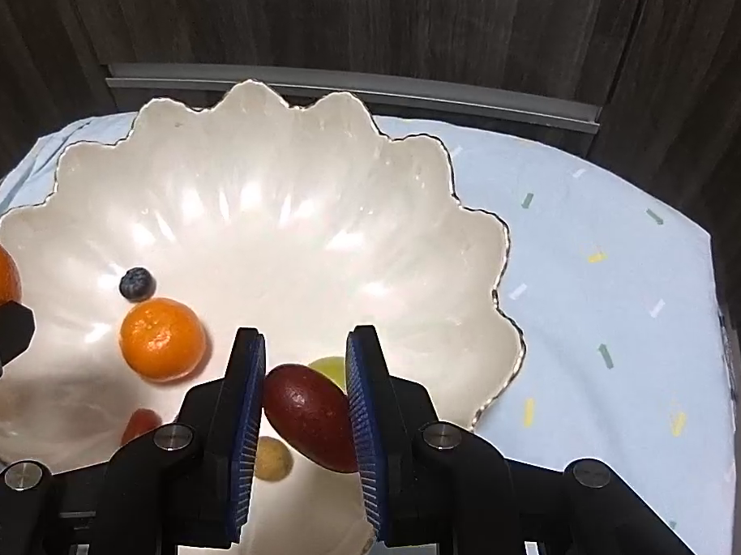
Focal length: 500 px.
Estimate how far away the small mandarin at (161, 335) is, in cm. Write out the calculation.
Physical size ≈ 4.6 cm
Opposite edges: (147, 300), (180, 382)
Apparent size = √((180 - 147)² + (382 - 300)²) = 88 px
Depth = focal length × physical size / apparent size = 500 × 4.6 / 88 = 26.1 cm
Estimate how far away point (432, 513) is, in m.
0.06
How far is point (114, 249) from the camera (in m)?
0.30
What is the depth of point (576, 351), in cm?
24.9
